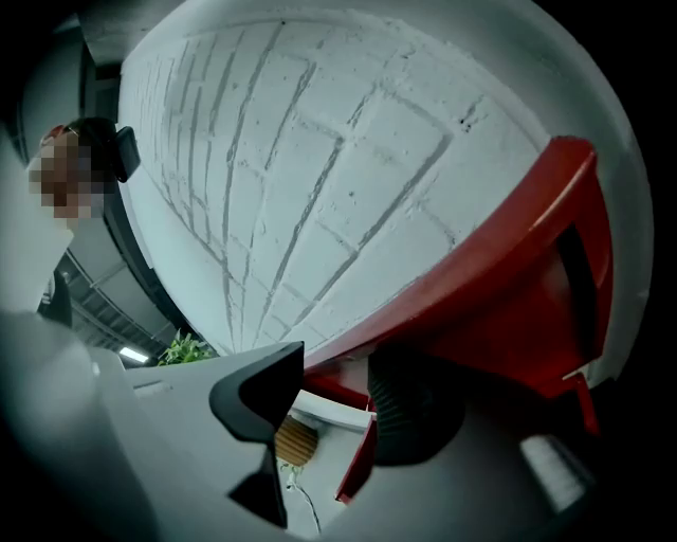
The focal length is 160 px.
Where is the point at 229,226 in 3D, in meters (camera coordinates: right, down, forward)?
(-0.173, -0.067, 0.218)

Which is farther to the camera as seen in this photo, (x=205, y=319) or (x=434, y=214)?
(x=205, y=319)

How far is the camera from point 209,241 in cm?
27.0

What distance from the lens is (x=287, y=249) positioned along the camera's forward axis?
0.19 metres

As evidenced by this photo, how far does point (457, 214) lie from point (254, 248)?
0.801 ft

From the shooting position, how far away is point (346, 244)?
0.509 feet

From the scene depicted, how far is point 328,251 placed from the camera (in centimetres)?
16.9

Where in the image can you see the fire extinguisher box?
[508,287]

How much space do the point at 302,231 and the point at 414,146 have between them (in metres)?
0.13

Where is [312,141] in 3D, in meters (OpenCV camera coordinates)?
(-0.023, -0.107, 0.113)

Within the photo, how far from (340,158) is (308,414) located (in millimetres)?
1993

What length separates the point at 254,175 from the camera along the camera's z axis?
0.15 metres

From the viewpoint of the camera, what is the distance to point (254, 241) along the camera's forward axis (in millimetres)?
211

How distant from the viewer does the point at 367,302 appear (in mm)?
185

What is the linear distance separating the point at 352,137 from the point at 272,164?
0.283 ft

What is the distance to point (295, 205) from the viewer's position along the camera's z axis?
0.506 ft

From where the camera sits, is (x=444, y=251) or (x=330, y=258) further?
(x=330, y=258)

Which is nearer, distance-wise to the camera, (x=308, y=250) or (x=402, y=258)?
(x=402, y=258)

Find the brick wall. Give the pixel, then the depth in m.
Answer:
(318,160), 0.121 m
